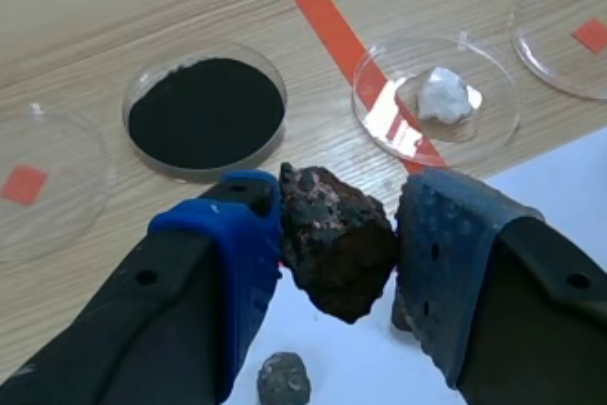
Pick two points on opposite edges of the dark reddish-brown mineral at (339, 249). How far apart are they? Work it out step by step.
Physical size ≈ 2.9 cm
Endpoints: (337, 176), (341, 320)
Apparent size = √((341 - 337)² + (320 - 176)²) = 144 px
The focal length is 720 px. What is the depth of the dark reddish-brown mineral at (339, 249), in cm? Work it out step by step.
Distance = focal length × physical size / apparent size = 720 × 2.9 / 144 = 14.5 cm
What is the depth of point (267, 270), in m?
0.133
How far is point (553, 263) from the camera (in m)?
0.102
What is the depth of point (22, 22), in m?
0.433
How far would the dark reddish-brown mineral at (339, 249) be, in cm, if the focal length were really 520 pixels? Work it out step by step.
Distance = focal length × physical size / apparent size = 520 × 2.9 / 144 = 10.5 cm
